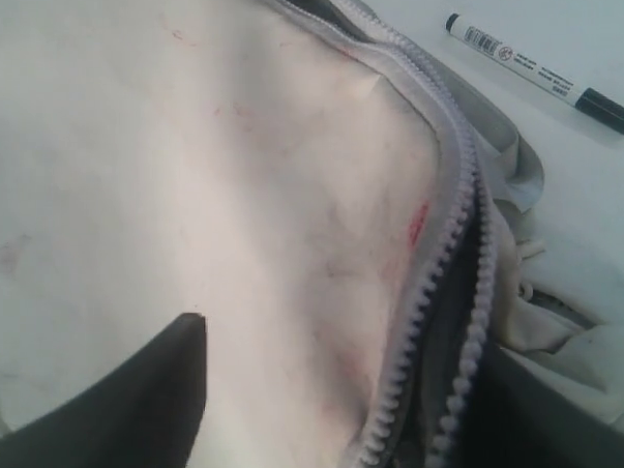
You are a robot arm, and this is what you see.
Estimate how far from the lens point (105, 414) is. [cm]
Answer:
Looks like 7.5 centimeters.
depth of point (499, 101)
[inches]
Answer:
Close to 12.7 inches.
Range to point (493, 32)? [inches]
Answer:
Approximately 13.3 inches.
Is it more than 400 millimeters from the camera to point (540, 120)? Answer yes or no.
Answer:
No
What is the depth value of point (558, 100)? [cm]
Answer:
Estimated at 31.6 centimeters.
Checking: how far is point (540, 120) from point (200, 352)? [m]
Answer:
Best guess: 0.278 meters.
